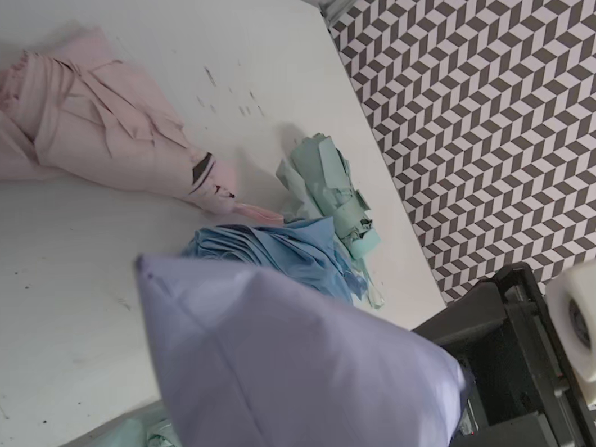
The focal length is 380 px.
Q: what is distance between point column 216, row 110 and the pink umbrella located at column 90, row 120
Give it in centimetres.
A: Looks like 17.3 cm.
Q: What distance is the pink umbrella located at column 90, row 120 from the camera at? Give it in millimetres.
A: It's about 338 mm away.
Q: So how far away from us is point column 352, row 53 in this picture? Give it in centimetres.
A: Looks like 80.5 cm.
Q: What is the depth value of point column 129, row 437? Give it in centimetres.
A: 29.2 cm.
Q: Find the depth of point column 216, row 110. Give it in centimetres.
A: Point column 216, row 110 sits about 49.3 cm away.
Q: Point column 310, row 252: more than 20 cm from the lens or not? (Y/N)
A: Y.
